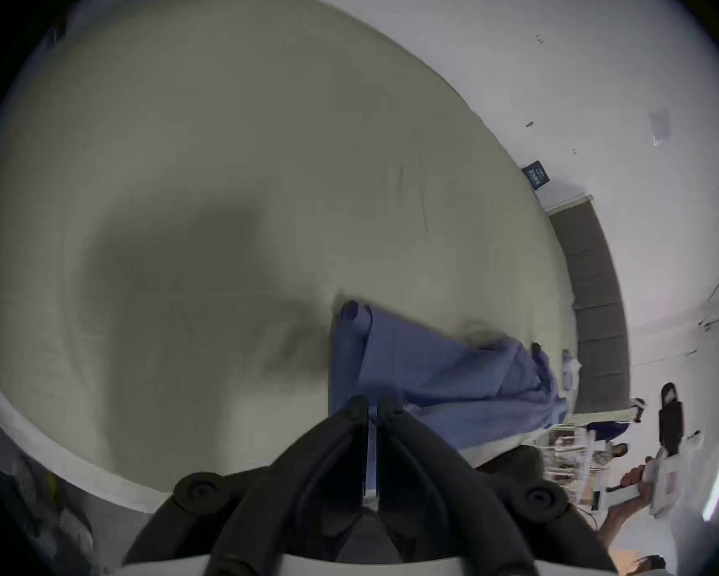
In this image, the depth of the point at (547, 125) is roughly 27.4in.
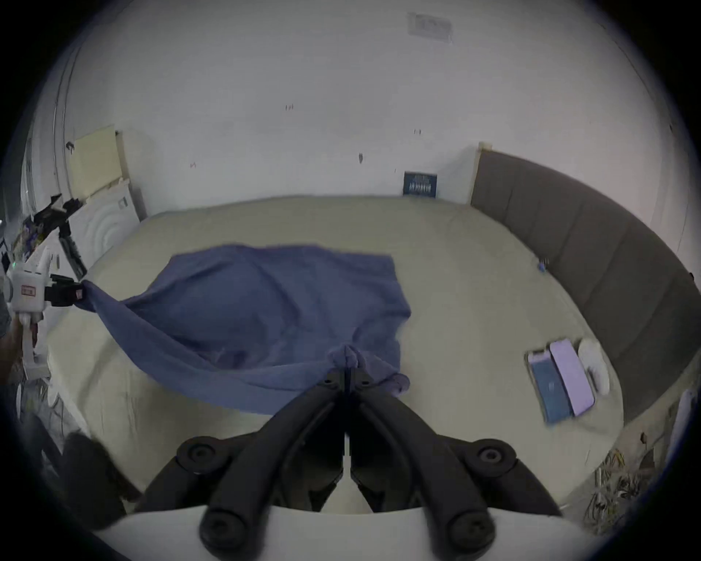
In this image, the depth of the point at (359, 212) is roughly 29.7in.
